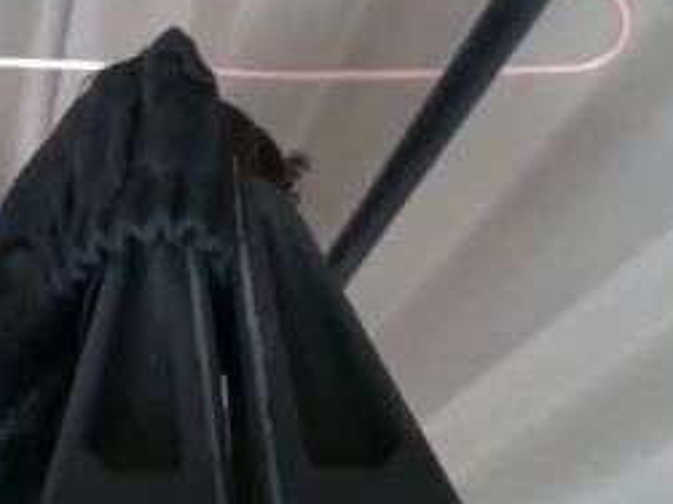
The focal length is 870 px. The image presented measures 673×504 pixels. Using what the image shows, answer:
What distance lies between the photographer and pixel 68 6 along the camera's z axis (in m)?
0.95

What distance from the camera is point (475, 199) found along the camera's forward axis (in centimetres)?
94.1

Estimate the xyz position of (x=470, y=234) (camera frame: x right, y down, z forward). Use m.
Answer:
(0.135, -0.019, 0.981)

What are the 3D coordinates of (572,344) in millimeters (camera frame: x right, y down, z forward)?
(235, 95, 976)

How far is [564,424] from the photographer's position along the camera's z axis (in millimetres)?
1088

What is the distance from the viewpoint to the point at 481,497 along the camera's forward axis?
49.14 inches

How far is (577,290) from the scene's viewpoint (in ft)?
3.01

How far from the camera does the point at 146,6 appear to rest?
93.4 cm

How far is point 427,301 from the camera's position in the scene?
3.518 ft

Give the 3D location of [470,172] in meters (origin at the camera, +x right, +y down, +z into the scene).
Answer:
(0.125, -0.078, 0.903)

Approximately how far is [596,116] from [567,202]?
93mm

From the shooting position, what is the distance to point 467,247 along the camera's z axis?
0.99m

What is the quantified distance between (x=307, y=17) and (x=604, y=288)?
0.38 m

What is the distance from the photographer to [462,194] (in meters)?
0.93
